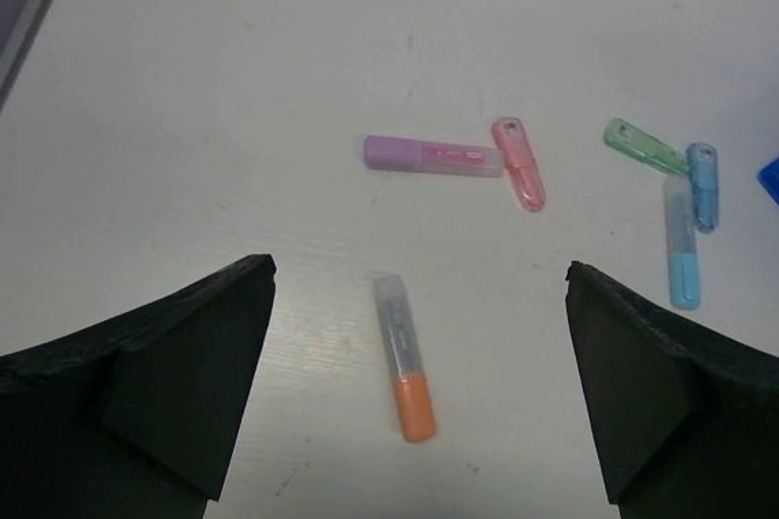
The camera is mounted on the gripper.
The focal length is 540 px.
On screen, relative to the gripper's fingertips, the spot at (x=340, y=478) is lower.
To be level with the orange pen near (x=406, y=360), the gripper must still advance 3.2 inches.
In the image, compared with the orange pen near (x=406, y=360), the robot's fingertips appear higher.
